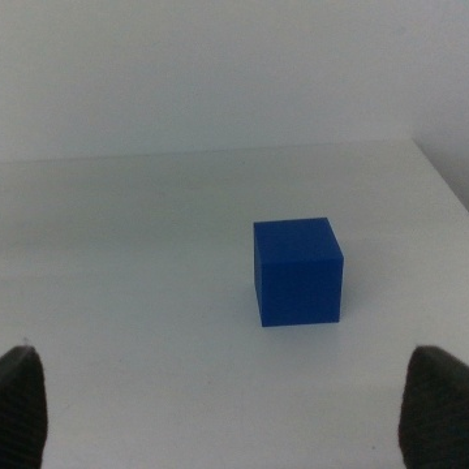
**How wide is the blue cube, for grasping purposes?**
Approximately 5.3 centimeters.

